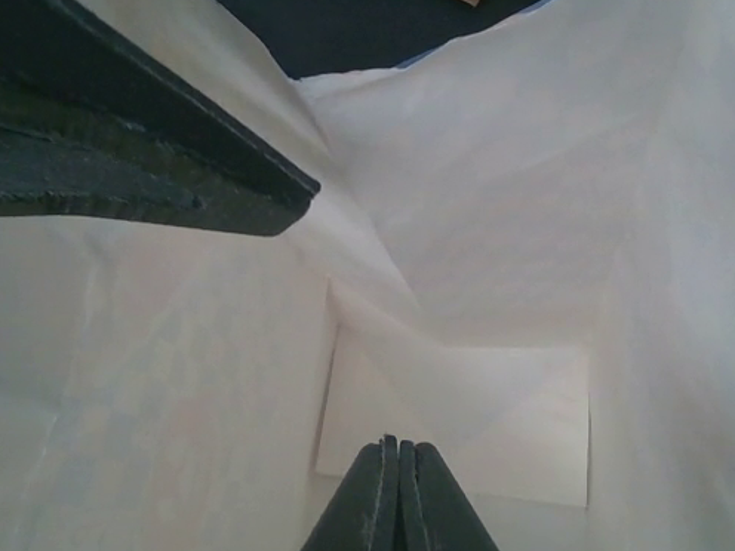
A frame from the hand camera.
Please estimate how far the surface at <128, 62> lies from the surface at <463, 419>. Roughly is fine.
30 cm
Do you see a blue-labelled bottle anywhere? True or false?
False
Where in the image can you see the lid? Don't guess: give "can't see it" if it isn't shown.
can't see it
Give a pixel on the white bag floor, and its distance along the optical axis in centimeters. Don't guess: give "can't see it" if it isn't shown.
<492, 431>, 33 cm
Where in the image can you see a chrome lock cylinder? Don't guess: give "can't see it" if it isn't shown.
can't see it
